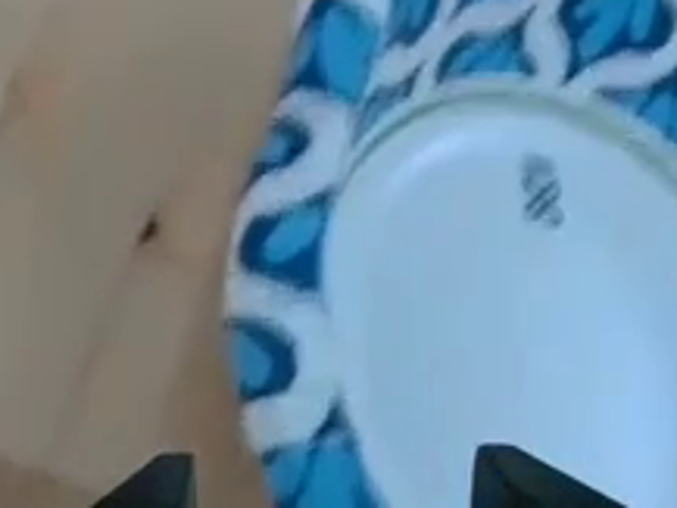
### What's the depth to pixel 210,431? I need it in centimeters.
17.7

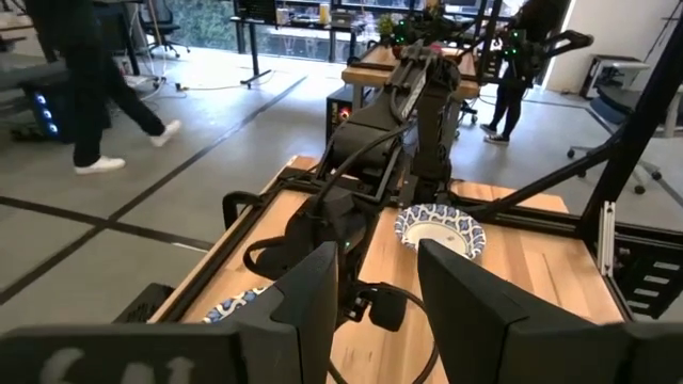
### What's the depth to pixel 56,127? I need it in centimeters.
311.2

